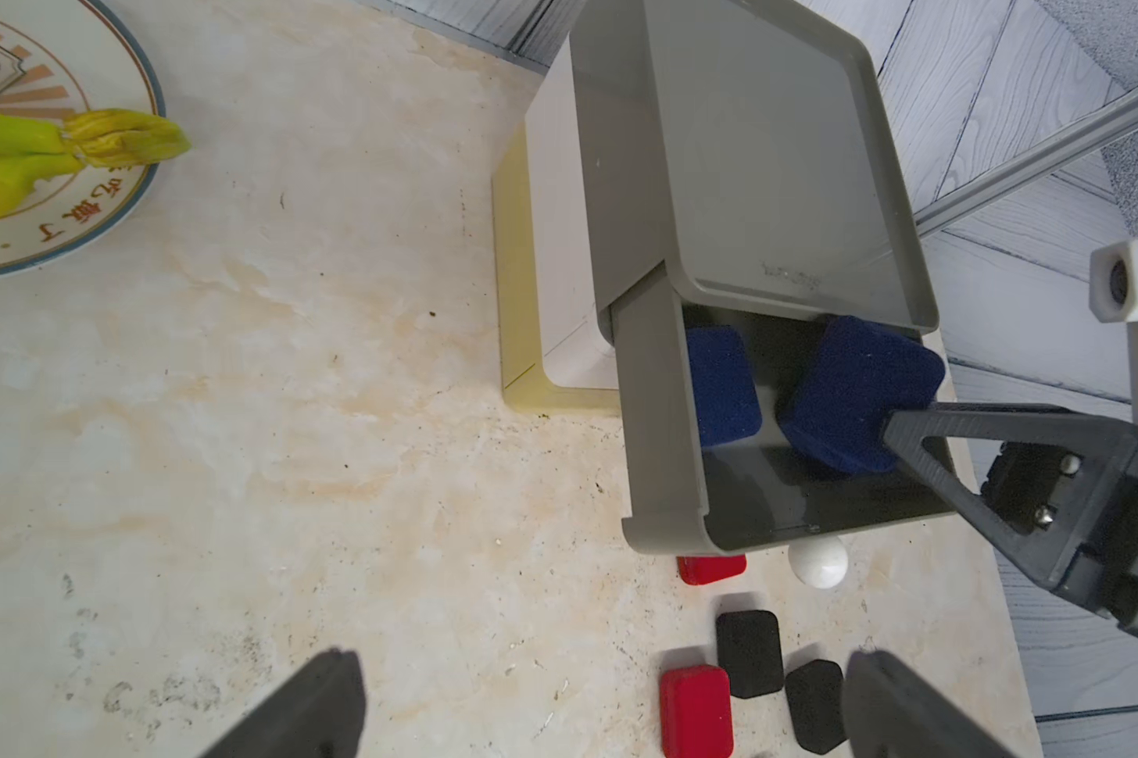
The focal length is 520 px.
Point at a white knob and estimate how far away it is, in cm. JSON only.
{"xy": [817, 557], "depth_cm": 26.1}
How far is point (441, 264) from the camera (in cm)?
39.5
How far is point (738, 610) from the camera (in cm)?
45.4
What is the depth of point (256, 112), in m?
0.355
